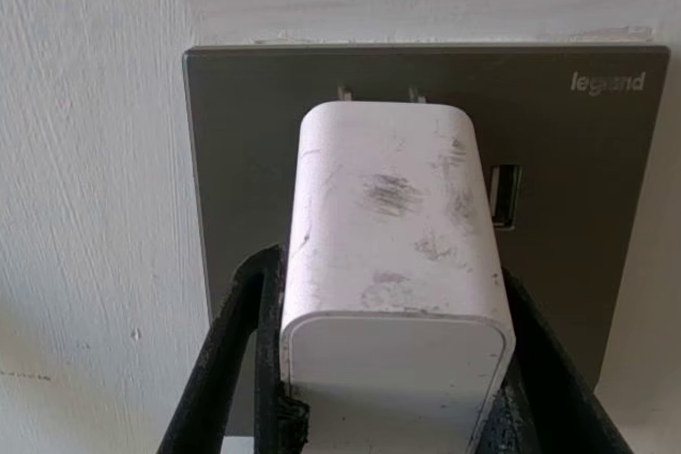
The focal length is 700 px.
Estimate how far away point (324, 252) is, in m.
0.093
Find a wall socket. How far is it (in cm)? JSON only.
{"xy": [556, 102], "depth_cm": 12.2}
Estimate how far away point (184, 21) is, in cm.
12.7
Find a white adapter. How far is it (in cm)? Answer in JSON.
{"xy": [394, 345], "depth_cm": 9.0}
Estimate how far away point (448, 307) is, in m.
0.087
